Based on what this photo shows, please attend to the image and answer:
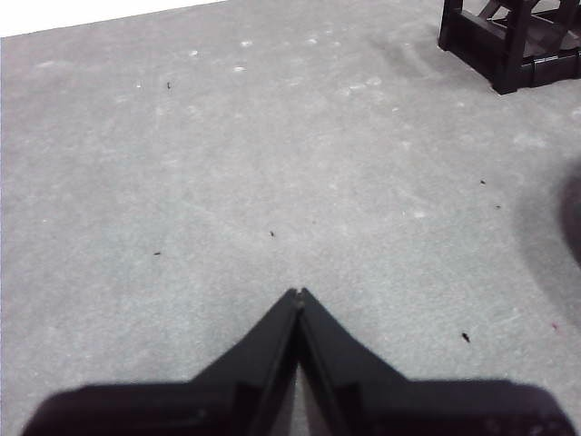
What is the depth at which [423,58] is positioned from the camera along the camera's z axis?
424 mm

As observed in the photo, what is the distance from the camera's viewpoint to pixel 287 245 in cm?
25.1

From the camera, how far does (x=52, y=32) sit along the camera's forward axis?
0.609 metres

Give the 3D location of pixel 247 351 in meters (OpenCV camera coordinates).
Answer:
(-0.011, 0.029, 0.089)

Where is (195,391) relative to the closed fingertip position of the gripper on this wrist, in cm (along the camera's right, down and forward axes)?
(-1.4, -0.4, -7.7)

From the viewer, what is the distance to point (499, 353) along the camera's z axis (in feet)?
0.621

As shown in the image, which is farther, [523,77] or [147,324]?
[523,77]

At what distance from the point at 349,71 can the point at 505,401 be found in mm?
407

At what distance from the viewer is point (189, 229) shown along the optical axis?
0.882 feet

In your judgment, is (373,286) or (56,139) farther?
(56,139)

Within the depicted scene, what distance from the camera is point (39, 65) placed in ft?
1.676

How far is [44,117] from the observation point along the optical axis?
40.5cm

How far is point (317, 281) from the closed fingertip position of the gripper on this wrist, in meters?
0.097

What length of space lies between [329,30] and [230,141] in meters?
0.252

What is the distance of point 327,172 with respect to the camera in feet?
0.988

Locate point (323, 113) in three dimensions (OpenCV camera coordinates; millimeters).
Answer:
(23, -92, 362)

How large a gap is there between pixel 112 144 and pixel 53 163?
0.048m

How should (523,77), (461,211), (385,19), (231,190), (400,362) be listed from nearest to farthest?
(400,362) → (461,211) → (231,190) → (523,77) → (385,19)

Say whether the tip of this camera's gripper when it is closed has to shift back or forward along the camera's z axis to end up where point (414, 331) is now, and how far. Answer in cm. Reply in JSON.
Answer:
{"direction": "forward", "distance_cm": 6.8}

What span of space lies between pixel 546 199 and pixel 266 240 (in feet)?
0.580

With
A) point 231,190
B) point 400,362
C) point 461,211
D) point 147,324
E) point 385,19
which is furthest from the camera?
point 385,19

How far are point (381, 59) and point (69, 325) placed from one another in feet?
1.224

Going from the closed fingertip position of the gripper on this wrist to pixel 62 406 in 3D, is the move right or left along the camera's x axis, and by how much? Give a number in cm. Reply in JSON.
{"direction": "left", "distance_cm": 3.1}

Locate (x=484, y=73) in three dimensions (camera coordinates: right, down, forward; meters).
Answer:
(0.173, -0.135, 0.385)

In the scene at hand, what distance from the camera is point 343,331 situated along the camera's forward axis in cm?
10.0

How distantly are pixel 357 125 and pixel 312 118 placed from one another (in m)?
0.041
